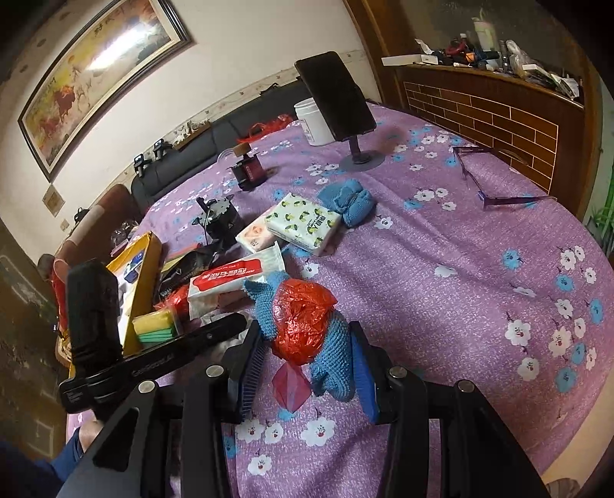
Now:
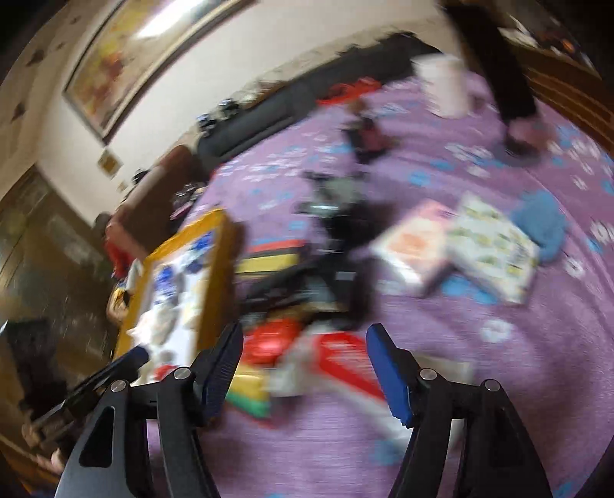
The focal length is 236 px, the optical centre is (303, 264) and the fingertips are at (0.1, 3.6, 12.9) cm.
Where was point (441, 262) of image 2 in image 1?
[271, 237]
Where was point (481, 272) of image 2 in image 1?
[290, 236]
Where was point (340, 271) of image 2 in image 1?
[215, 252]
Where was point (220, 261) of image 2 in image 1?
[149, 267]
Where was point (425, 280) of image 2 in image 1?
[260, 248]
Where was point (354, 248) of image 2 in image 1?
[230, 245]
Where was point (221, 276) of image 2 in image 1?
[150, 277]
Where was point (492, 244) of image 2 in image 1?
[296, 218]
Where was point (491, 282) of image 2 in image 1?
[298, 241]
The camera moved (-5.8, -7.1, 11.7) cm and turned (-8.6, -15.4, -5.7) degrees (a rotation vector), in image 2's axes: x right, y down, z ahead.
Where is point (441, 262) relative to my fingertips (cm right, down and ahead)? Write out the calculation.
In image 1: (271, 237)
Lens distortion: too large to triangulate
Depth ≈ 14.4 cm
Right of the camera ≈ 9.6 cm
Down from the camera ≈ -0.1 cm
Offset = (right, down, depth) - fingertips = (9.6, -0.1, 14.4) - (0.1, 3.6, 12.9) = (9.5, -3.7, 1.5) cm
Is that point where the fingertips would close? no
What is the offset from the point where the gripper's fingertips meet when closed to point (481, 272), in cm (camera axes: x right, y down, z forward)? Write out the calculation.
In image 1: (290, 236)
Lens distortion: too large to triangulate
Depth ≈ 12.0 cm
Right of the camera ≈ 11.5 cm
Down from the camera ≈ 0.5 cm
Offset = (right, down, depth) - fingertips = (11.5, 0.5, 12.0) - (0.1, 3.6, 12.9) = (11.4, -3.1, -0.9) cm
Is that point where the fingertips would close? no
